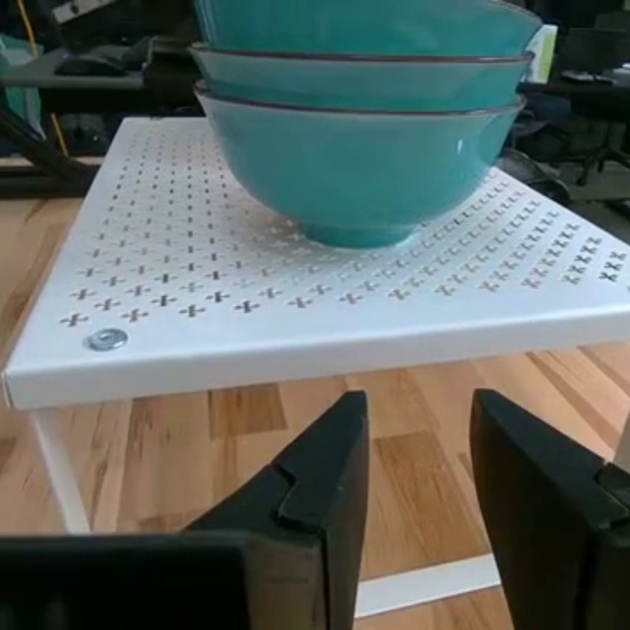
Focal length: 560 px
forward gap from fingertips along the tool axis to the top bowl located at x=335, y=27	3.0 inches
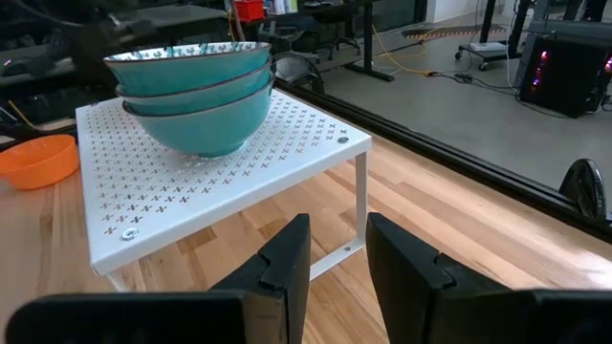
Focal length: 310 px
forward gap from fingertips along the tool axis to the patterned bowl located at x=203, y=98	4.4 inches
